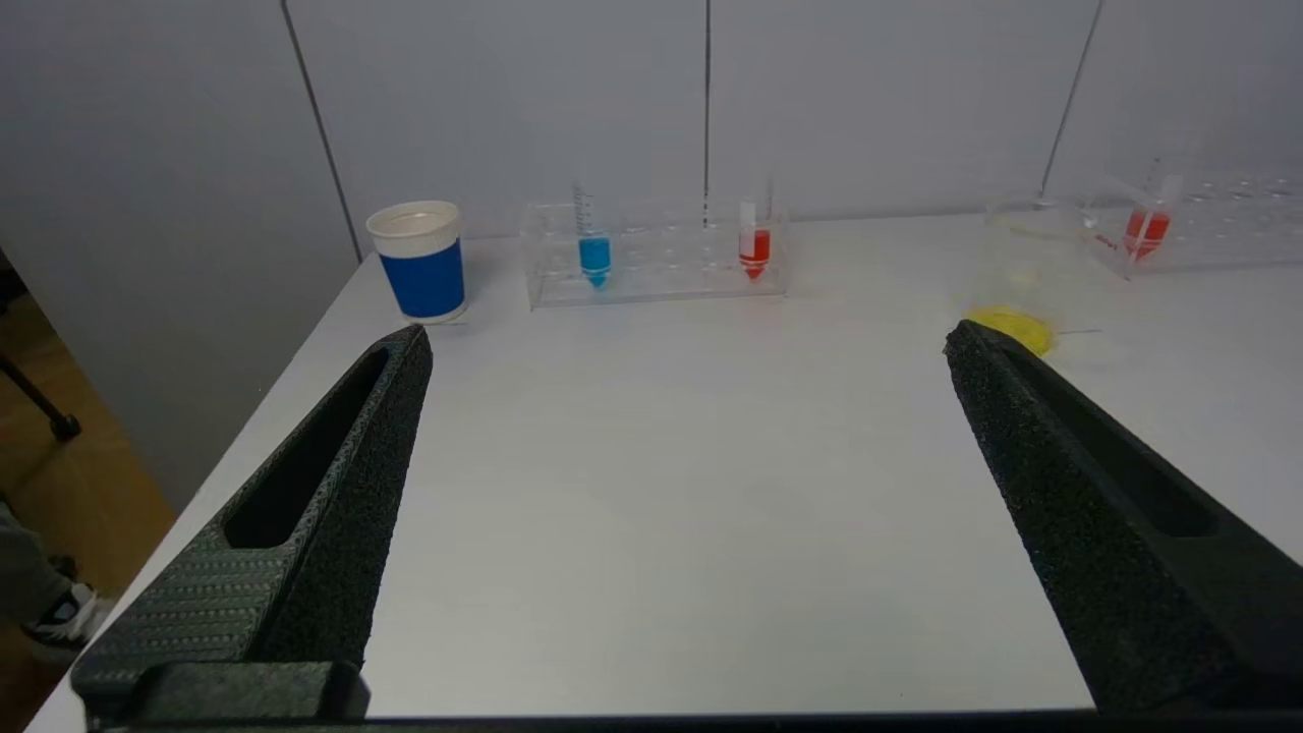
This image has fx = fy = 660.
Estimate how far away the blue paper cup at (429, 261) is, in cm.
55.7
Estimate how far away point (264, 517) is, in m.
0.079
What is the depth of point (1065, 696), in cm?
29.9
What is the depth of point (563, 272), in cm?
64.7
